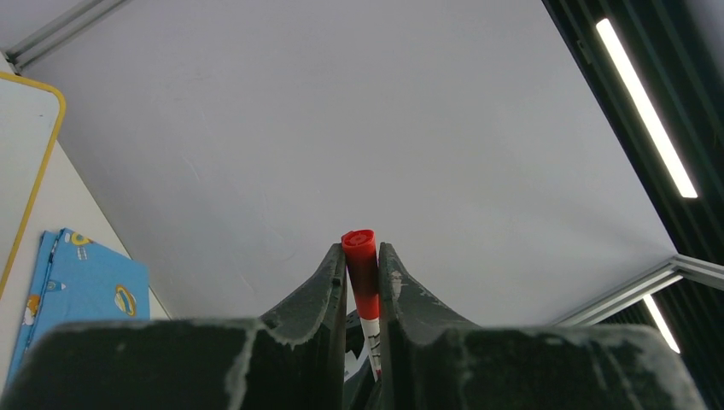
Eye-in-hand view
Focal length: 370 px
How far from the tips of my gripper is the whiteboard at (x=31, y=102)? 15.7 inches
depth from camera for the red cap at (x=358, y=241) 5.3 inches
